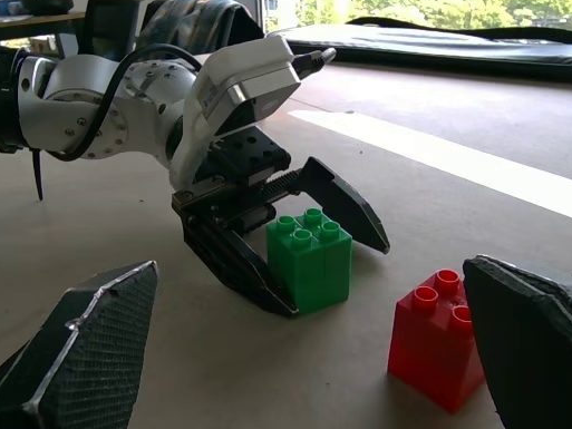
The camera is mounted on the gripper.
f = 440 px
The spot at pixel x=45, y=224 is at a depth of 286 mm.
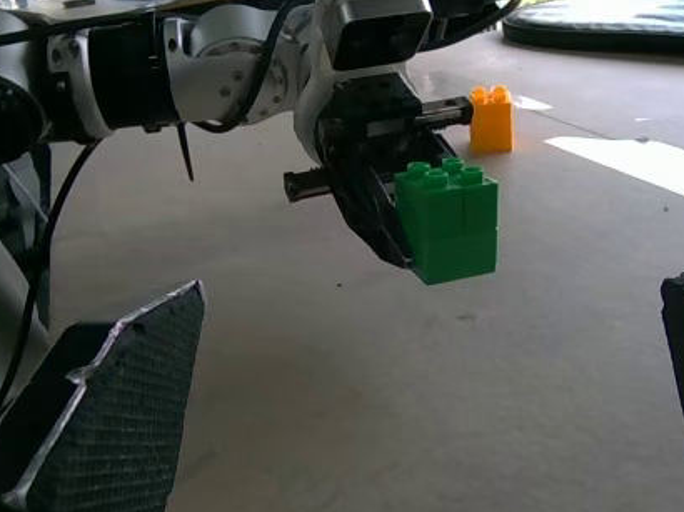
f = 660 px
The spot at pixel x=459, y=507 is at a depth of 211 mm.
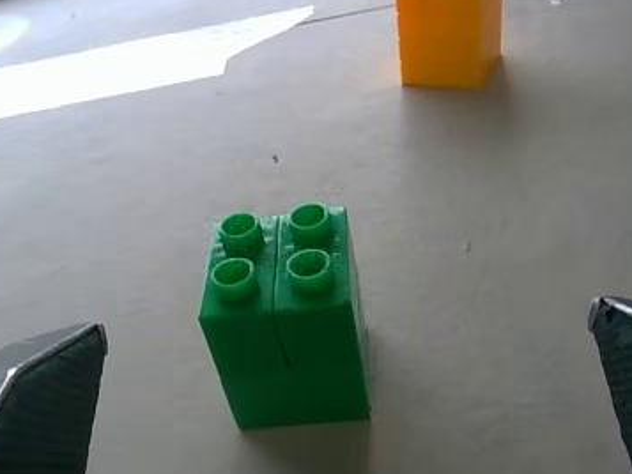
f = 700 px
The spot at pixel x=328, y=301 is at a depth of 135 mm.
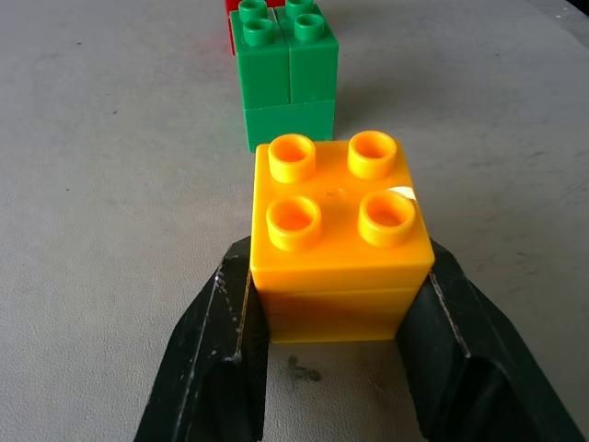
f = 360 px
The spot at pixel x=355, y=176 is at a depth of 79 mm.
